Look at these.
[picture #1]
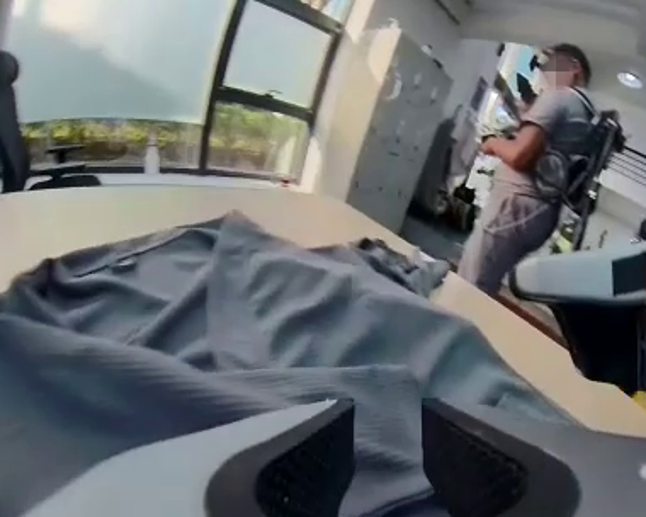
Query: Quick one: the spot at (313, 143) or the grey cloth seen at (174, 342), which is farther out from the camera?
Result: The more distant is the spot at (313, 143).
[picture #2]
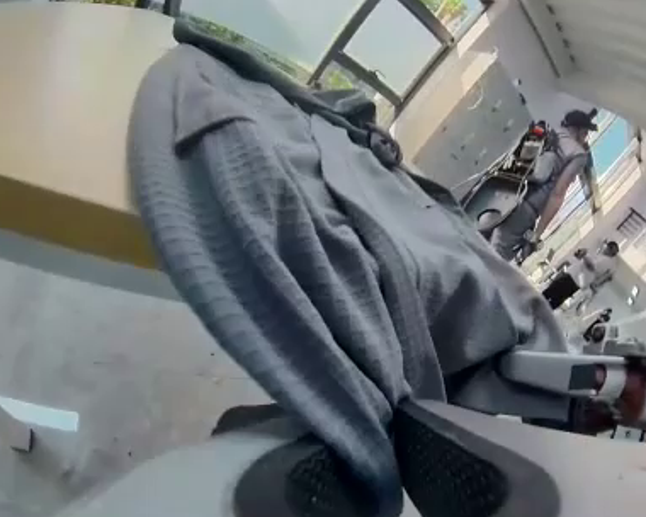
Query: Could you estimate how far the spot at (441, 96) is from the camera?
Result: That's 6.4 feet.
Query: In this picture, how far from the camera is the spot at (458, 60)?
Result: It's roughly 6.1 feet from the lens.
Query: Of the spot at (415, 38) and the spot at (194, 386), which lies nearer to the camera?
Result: I'd say the spot at (194, 386).
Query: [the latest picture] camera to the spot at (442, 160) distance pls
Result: Approximately 7.0 feet.
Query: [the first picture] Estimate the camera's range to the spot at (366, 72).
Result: About 5.6 feet from the camera.
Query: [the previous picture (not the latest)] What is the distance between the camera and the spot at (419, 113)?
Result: Roughly 6.3 feet.
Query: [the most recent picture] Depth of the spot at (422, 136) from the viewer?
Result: I'd estimate 6.7 feet.
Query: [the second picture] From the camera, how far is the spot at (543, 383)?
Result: Depth: 0.4 feet.
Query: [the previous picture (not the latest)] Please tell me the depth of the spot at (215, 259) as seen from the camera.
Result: I'd estimate 1.0 feet.
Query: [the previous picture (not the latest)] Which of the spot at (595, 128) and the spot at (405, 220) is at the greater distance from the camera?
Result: The spot at (405, 220), by depth.
